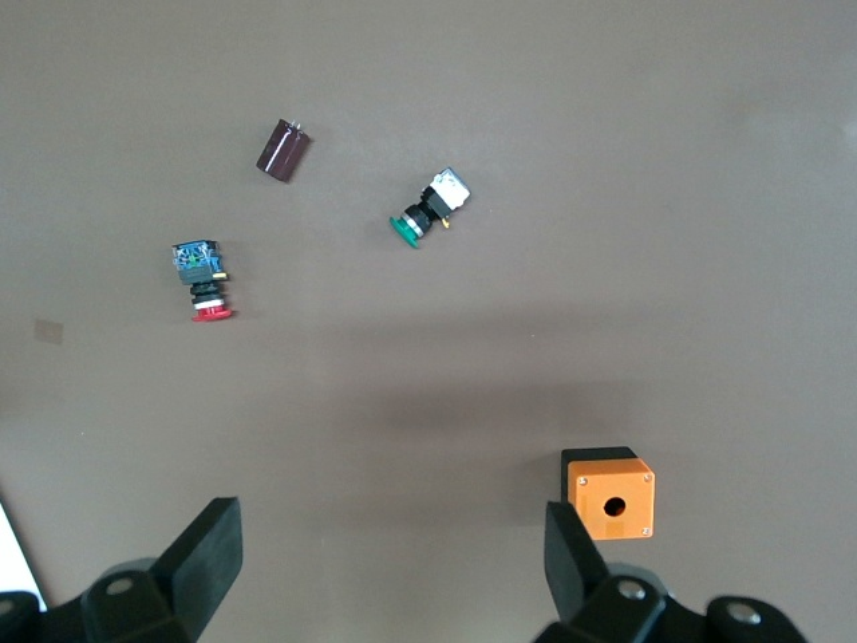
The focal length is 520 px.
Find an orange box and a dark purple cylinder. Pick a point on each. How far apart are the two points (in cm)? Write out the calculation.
Orange box: at (608, 494), depth ≈ 51.0 cm
Dark purple cylinder: at (283, 150), depth ≈ 48.9 cm
Offset across the image ≈ 45.9 cm
Depth offset = 51.0 - 48.9 = 2.1 cm
Distance = sqrt(offset across the image^2 + depth offset^2) = sqrt(45.9^2 + 2.1^2) = 45.9 cm
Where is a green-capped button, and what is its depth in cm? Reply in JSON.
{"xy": [426, 212], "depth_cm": 49.6}
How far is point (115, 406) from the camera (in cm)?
55.8
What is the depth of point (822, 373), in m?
0.548
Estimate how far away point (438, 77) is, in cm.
49.6
